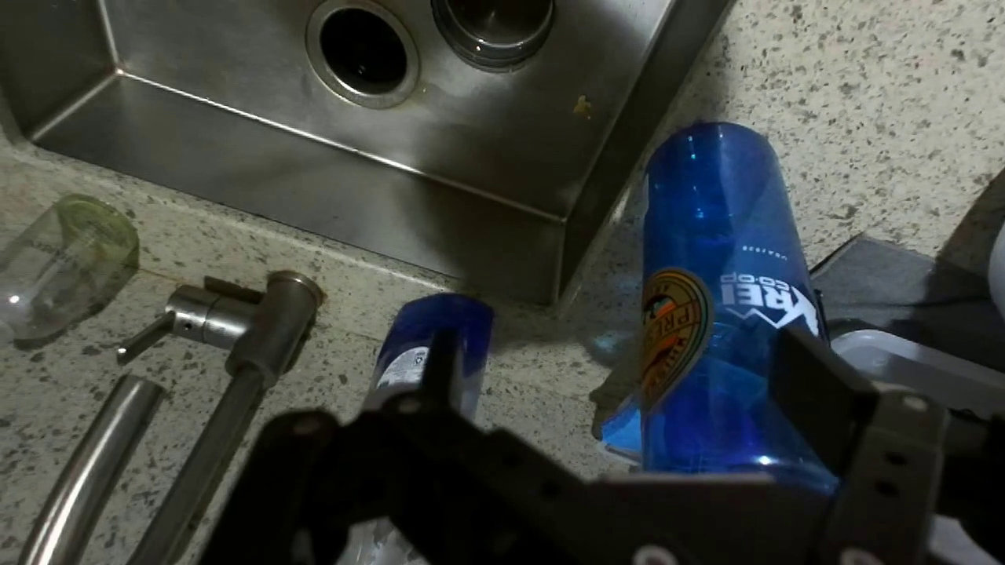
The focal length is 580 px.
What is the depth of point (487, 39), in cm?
51.3
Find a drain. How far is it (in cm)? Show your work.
Pixel: (361, 45)
Endpoints: (308, 54), (417, 54)
Size in the image = 417 - 308 = 109 px
Actual size ≈ 11.3 cm
Distance from the camera = focal length * actual size / size in the image = 580 * 11.3 / 109 = 60.1 cm
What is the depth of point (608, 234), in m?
0.48
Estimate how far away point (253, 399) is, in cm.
52.1
